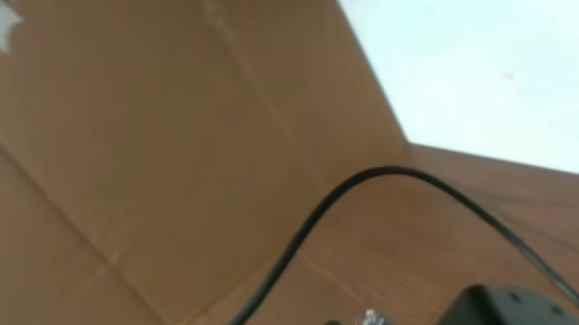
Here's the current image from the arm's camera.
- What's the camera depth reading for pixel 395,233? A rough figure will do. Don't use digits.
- Eight hundred twenty-seven millimetres.
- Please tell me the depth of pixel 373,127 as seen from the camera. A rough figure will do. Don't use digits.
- One thousand thirty-four millimetres.
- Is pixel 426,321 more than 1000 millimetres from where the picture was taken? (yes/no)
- No.
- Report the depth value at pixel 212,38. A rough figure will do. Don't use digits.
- Eight hundred eighty-nine millimetres.
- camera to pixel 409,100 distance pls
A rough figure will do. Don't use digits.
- Nine hundred seventy-one millimetres.
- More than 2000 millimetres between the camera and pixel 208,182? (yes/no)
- No.
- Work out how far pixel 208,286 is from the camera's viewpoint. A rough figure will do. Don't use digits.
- Nine hundred forty-one millimetres.
